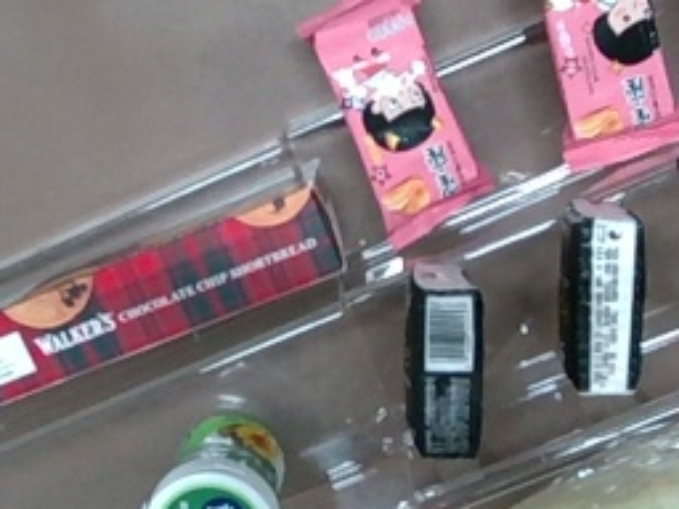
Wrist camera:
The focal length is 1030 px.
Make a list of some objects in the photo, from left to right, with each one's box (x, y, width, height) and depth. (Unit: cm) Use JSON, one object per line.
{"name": "black small package", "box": [406, 260, 79, 199], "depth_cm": 41.7}
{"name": "black small package", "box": [560, 196, 85, 199], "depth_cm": 40.8}

